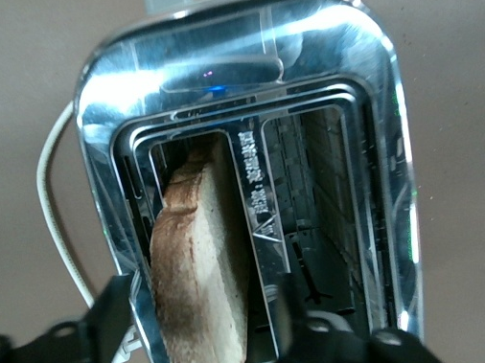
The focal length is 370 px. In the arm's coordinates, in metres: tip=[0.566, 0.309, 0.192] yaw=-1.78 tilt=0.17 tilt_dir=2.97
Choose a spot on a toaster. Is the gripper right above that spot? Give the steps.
Toaster: at (285, 72)
Where the gripper would land: (203, 291)
Gap right in the picture ≈ 0.036 m
Gap up in the picture ≈ 0.094 m
Picture right, in the arm's axes = (cos(yaw), sin(yaw)) = (cos(-1.78), sin(-1.78)) = (-0.208, -0.978)
Picture up, in the arm's axes = (-sin(yaw), cos(yaw)) = (0.978, -0.208)
Move = gap right × picture right + gap up × picture up = 0.036 × (-0.208, -0.978) + 0.094 × (0.978, -0.208) = (0.084, -0.055) m
New position = tip + move = (0.566, 0.309) + (0.084, -0.055) = (0.650, 0.254) m
Distance to move = √(0.084² + (-0.055)²) = 0.100 m
Lined up (within 0.02 m)? 0.100 ≥ 0.02, so no
